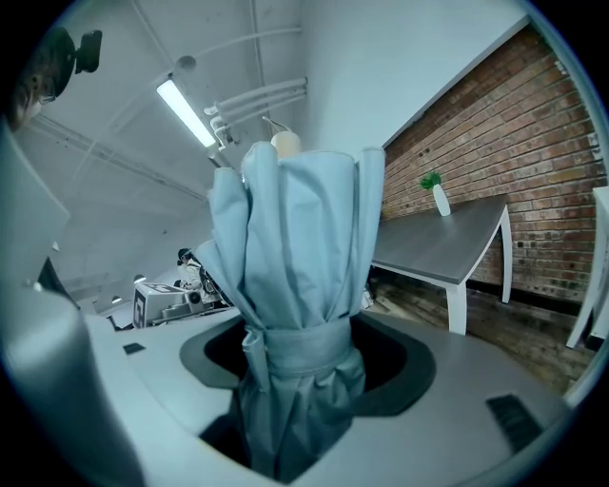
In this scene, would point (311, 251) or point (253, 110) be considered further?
point (253, 110)

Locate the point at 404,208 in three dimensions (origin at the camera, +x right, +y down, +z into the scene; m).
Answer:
(1.041, -0.331, 1.317)

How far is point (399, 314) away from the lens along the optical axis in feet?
3.73

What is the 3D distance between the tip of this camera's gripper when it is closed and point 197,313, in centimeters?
16.4

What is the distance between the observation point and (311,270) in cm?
6.8

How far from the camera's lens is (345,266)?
0.07m

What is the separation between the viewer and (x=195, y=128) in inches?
52.97

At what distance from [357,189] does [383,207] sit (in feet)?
6.22

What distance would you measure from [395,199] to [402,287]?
101.7 centimetres

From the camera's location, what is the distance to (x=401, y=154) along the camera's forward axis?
3.405 feet

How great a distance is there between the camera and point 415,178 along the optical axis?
1028 millimetres

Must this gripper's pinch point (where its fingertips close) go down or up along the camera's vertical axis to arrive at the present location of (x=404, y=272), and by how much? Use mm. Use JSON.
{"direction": "down", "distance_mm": 82}

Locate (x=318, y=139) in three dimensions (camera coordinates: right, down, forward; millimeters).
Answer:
(207, -1604, 2010)

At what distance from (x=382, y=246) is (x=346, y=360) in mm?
940

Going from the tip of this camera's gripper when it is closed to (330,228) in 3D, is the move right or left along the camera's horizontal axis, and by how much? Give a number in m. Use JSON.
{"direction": "right", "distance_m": 0.019}

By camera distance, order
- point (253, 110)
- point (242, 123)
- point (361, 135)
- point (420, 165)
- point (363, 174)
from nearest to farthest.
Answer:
point (363, 174)
point (420, 165)
point (361, 135)
point (253, 110)
point (242, 123)

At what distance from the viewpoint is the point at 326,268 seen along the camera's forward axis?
6.9 centimetres

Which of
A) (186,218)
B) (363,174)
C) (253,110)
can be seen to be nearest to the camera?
(363,174)

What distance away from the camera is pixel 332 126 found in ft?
5.02

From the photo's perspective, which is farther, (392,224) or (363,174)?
(392,224)

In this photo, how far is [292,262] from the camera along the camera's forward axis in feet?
0.23

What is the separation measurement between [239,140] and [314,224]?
2.77 m

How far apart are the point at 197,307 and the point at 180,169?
3818mm

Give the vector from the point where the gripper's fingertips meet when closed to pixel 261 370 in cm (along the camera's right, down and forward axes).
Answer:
(-1.6, 1.5, -4.8)

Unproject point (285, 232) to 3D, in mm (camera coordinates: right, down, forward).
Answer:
(-9, -4, 68)

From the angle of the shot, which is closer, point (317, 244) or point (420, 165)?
point (317, 244)

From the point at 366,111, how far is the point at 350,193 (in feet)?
4.95
